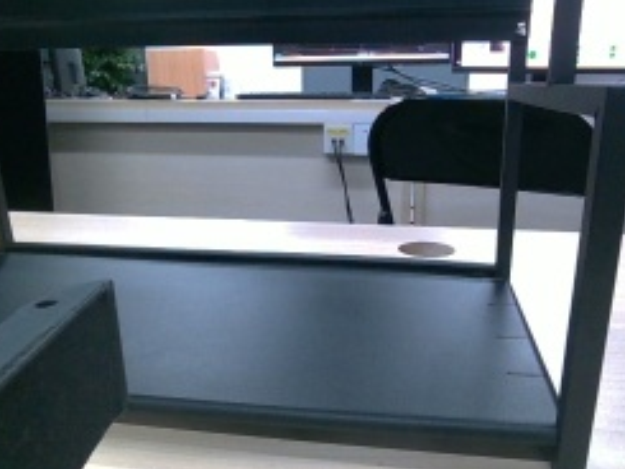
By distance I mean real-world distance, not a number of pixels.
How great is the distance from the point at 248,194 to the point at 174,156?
0.256 m

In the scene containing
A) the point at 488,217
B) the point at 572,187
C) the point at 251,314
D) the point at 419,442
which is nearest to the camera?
the point at 419,442

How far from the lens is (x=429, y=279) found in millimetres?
346

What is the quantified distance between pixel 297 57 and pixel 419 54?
42.1 centimetres

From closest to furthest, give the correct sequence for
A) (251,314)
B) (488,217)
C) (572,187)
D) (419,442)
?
(419,442)
(251,314)
(572,187)
(488,217)

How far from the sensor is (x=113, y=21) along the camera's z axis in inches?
13.22

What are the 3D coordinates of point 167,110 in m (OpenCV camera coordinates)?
(-0.432, -0.368, 1.701)

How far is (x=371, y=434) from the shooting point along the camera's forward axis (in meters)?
0.197

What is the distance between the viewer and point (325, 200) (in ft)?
5.550

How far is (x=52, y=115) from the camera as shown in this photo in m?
1.762

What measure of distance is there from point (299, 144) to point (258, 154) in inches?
5.10

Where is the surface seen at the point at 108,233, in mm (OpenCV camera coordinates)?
(-193, -1, 536)

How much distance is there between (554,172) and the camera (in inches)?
39.52

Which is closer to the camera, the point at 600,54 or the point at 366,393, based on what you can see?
the point at 366,393

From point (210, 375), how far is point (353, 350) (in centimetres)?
6.4

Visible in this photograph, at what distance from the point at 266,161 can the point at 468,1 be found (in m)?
1.431

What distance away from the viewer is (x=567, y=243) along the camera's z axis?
50.9 centimetres

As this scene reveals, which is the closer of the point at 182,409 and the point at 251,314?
the point at 182,409

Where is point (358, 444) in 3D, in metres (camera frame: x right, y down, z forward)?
(0.017, 0.079, 0.205)

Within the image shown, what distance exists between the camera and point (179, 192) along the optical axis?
1770 millimetres

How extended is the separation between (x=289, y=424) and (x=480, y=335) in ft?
0.362

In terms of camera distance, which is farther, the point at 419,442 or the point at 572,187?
the point at 572,187

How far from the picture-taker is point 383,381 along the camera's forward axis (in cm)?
22.2
